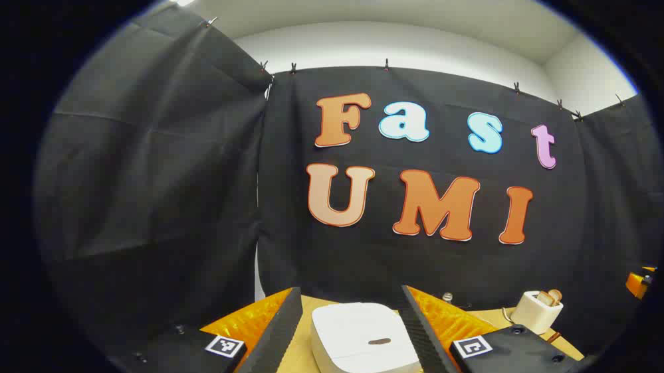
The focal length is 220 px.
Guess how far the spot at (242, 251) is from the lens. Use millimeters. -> 950
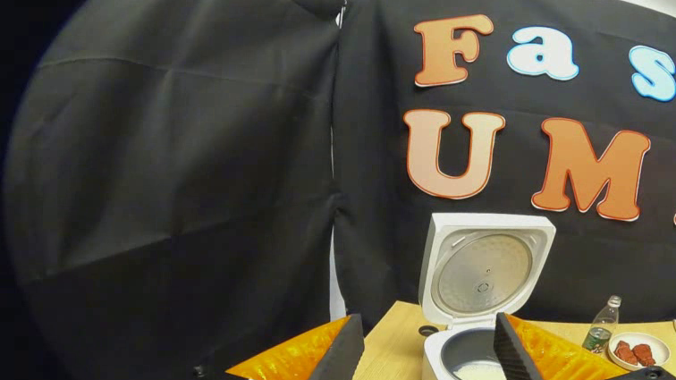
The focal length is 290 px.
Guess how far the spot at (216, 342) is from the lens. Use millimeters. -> 635
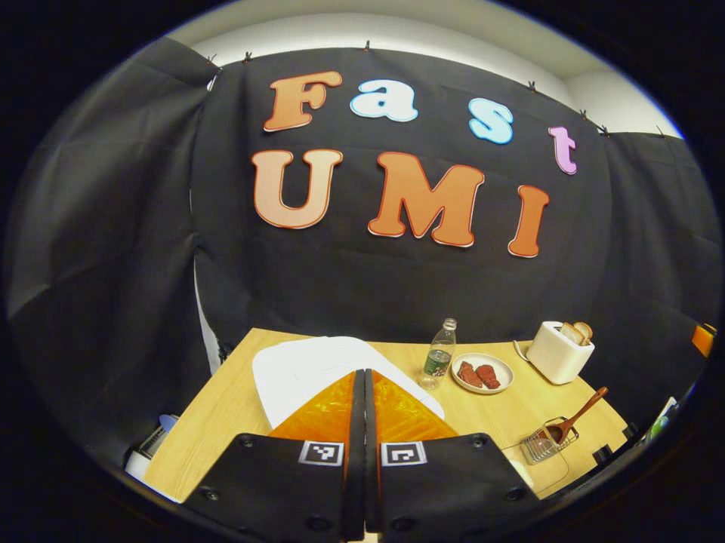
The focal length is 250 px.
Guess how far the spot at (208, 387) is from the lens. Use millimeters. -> 438
